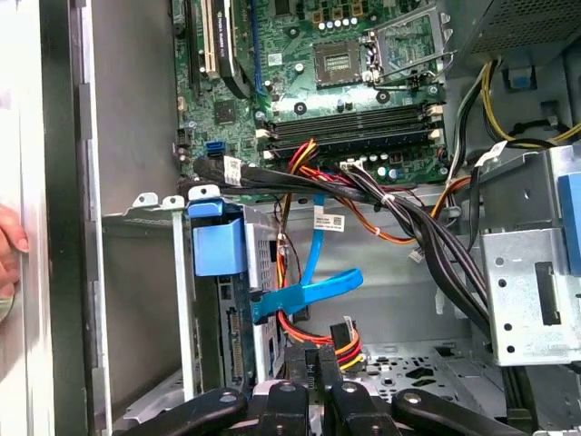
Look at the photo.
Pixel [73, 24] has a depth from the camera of 20cm.
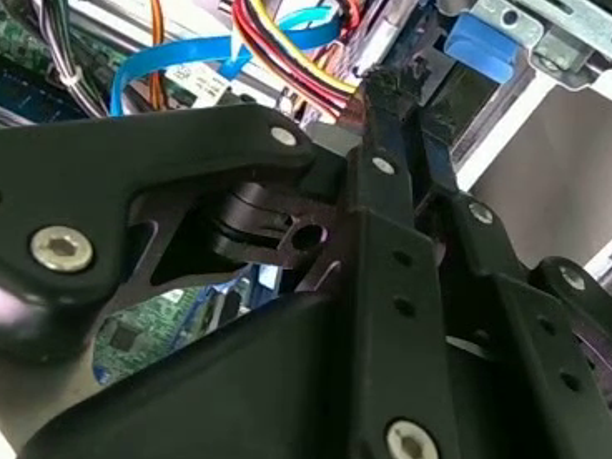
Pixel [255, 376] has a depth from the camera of 7cm.
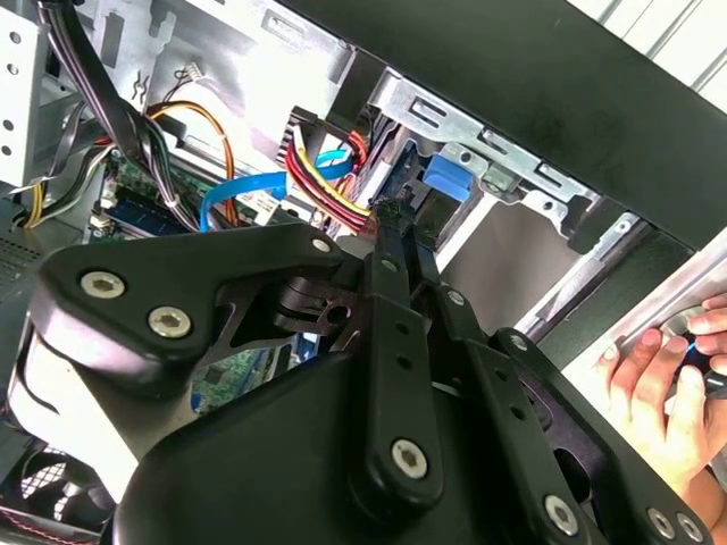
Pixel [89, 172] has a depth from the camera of 31cm.
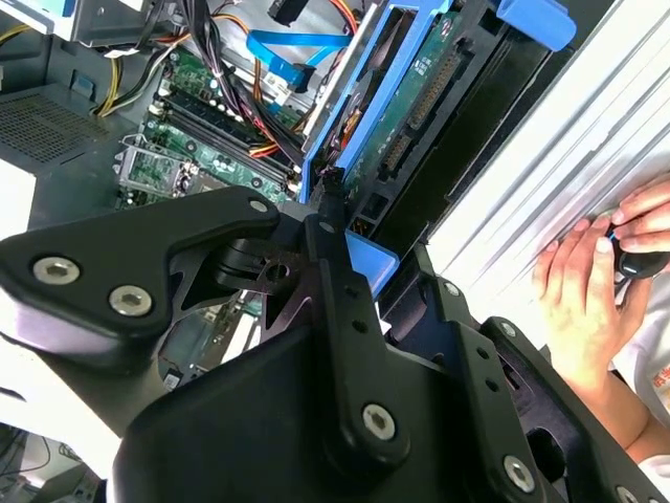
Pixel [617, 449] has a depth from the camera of 9cm.
